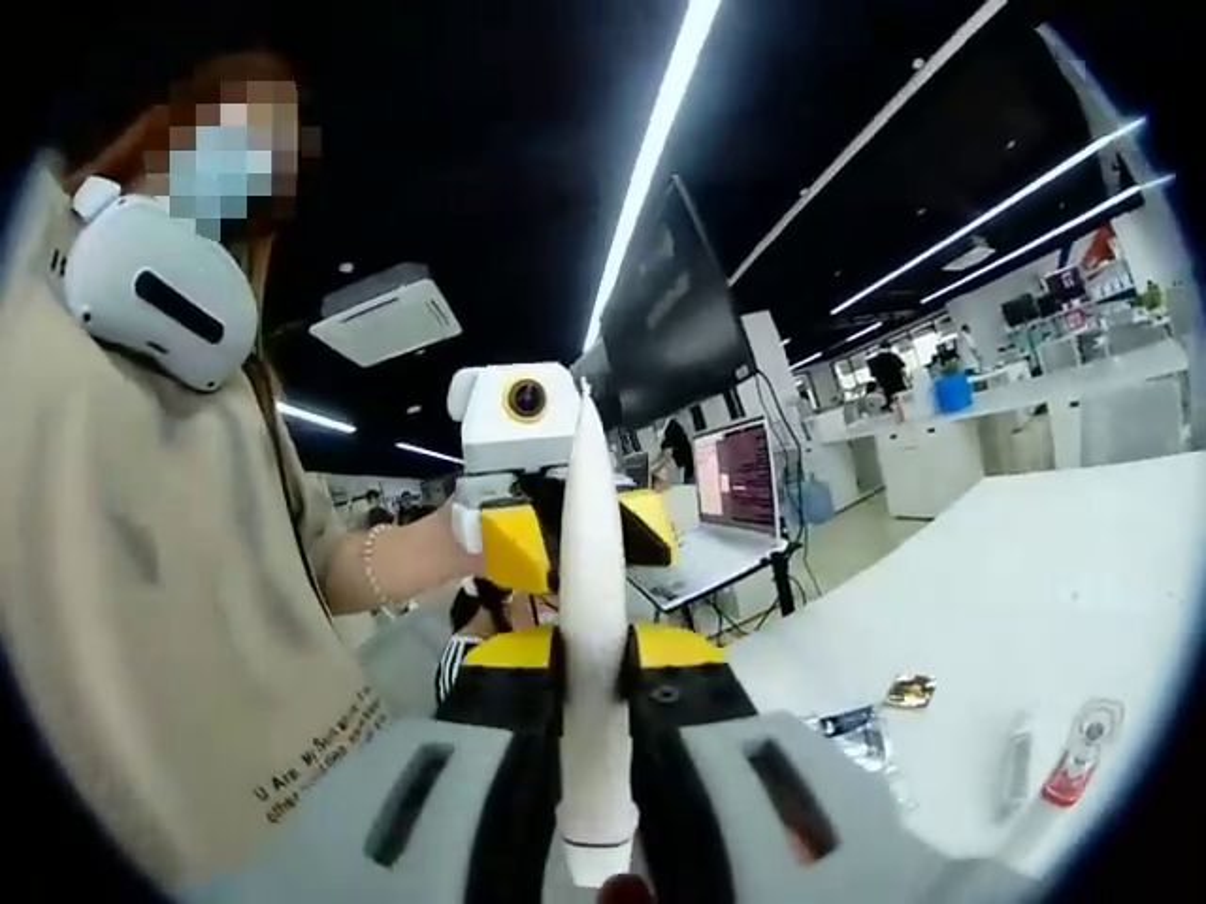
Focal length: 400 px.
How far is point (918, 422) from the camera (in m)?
2.094
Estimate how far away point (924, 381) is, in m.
2.100
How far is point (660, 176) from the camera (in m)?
2.165
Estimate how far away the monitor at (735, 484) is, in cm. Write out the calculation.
Real size: about 21.0 cm
Opposite edges: (730, 425), (740, 526)
Apparent size = sqrt((740 - 730)^2 + (526 - 425)^2) = 101 px
Distance = focal length * real size / apparent size = 400 * 21.0 / 101 = 83.2 cm
